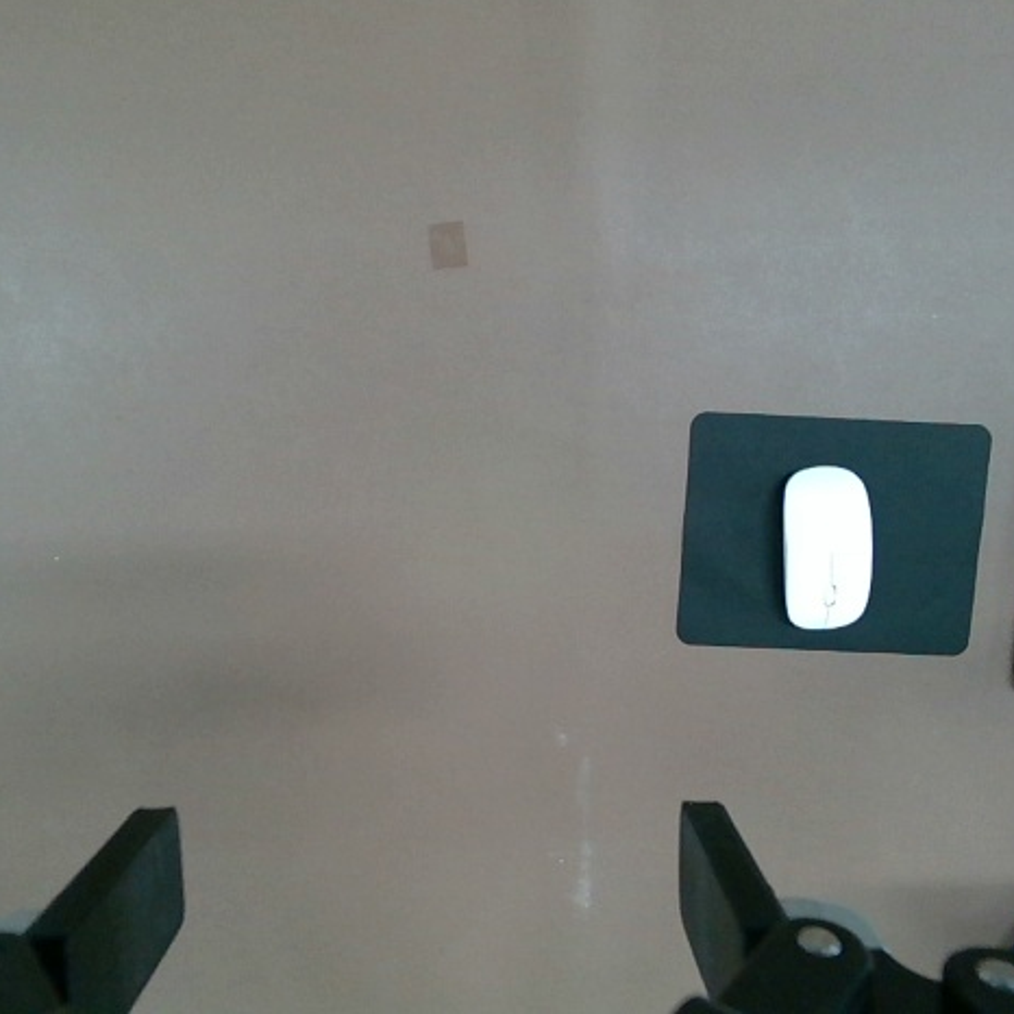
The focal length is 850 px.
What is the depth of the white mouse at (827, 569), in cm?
57.5
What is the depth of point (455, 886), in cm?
61.4
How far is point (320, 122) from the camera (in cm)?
54.9
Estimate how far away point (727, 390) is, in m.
0.570
